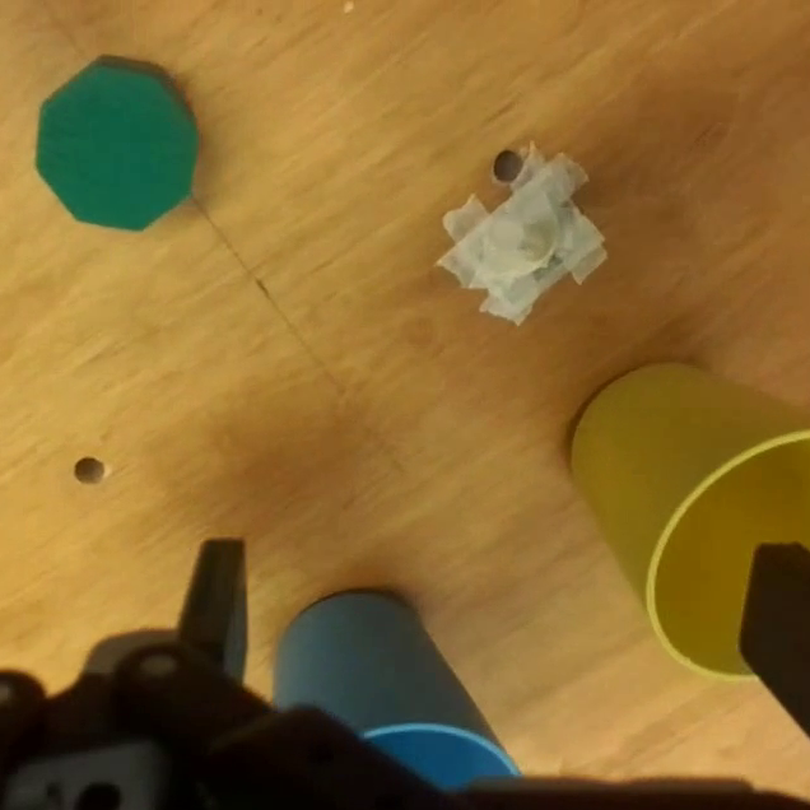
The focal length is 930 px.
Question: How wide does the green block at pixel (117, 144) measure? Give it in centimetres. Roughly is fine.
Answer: 4 cm

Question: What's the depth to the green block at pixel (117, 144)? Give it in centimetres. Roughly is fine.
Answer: 22 cm

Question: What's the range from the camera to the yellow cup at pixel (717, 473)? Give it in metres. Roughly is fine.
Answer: 0.23 m

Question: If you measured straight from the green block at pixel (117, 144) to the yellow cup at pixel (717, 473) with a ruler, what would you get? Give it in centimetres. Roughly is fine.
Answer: 17 cm

